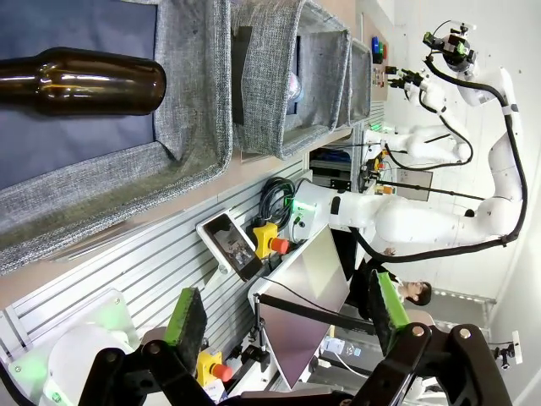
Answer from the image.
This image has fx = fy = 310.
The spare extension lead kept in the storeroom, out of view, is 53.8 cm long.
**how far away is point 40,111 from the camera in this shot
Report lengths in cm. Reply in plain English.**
17.3 cm, roughly.

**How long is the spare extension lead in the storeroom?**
53.8 cm

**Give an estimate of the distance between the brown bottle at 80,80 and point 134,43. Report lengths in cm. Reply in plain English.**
Best guess: 10.0 cm.

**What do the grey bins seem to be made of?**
Woven fabric

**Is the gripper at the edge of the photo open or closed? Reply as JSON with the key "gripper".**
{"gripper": "open"}

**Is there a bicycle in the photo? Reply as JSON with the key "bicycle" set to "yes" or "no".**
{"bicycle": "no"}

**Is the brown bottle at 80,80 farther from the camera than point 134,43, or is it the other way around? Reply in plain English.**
Point 134,43 lies farther out.

